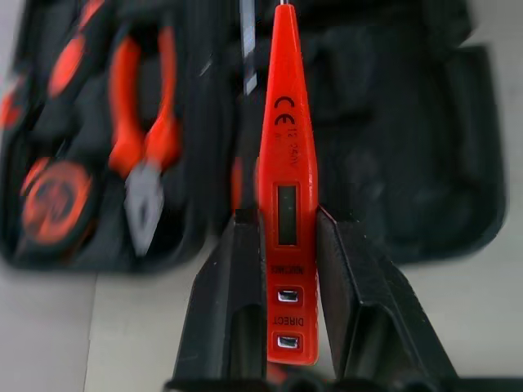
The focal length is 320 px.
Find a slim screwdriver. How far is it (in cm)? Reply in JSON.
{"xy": [285, 188], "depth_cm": 9.1}
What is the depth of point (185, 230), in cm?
17.0
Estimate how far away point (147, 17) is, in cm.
20.8
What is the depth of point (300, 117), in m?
0.091
